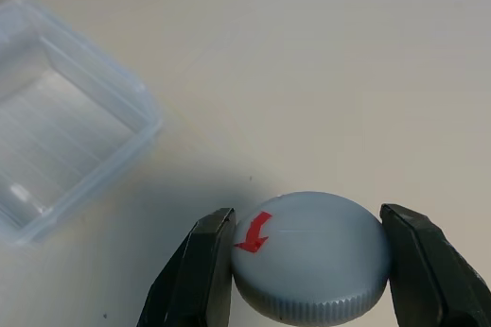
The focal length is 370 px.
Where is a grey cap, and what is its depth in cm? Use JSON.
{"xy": [311, 269], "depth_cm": 10.4}
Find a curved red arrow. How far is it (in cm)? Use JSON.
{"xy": [254, 235], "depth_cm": 11.3}
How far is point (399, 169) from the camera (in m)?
0.269
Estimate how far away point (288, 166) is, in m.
0.256
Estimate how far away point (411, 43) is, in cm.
33.0
